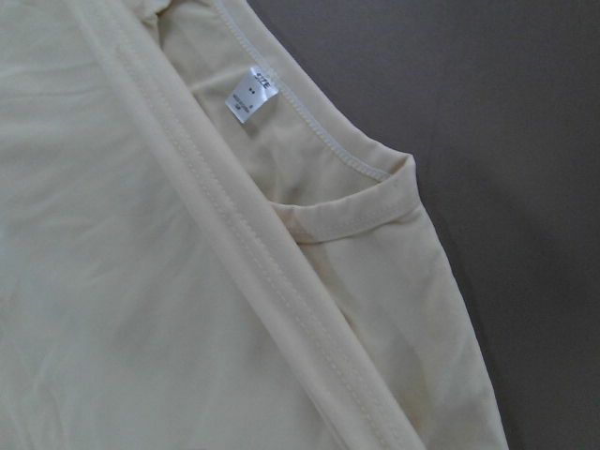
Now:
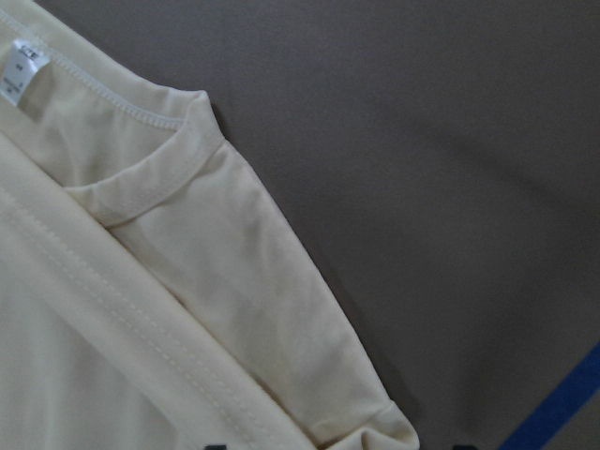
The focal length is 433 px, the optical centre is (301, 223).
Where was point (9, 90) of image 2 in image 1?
[238, 107]
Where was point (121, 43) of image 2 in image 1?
[346, 95]
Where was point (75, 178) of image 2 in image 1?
[276, 193]
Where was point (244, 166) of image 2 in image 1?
[431, 227]
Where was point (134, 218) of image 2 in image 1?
[322, 242]
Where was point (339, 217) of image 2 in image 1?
[505, 291]
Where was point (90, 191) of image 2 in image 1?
[291, 210]
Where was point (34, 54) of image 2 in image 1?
[267, 84]
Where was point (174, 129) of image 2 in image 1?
[375, 179]
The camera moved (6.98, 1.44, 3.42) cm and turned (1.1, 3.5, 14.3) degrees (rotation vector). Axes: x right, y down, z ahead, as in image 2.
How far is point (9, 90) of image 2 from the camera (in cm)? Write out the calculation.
Same point in image 1: (238, 107)
Lens distortion: small
Without the rotation = (238, 107) rotated by (-1.1, -3.5, -14.3) degrees = (185, 137)
Parallax in x = 185 − 9 = 176 px
Pixels from centre = 185 − 301 = -116 px
Depth = (focal length × move right − pixels from centre × move ahead) / parallax = (433 × 6.98 − (-116) × 3.42) / 176 = (3022.34 − (-396.72)) / 176 = 3419.06 / 176 = 19.4 cm
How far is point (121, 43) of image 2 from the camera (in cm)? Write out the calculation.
Same point in image 1: (346, 95)
Lens distortion: small
Without the rotation = (346, 95) rotated by (-1.1, -3.5, -14.3) degrees = (288, 100)
Parallax in x = 288 − 121 = 167 px
Pixels from centre = 288 − 301 = -13 px
Depth = (focal length × move right − pixels from centre × move ahead) / parallax = (433 × 6.98 − (-13) × 3.42) / 167 = (3022.34 − (-44.46)) / 167 = 3066.8 / 167 = 18.4 cm
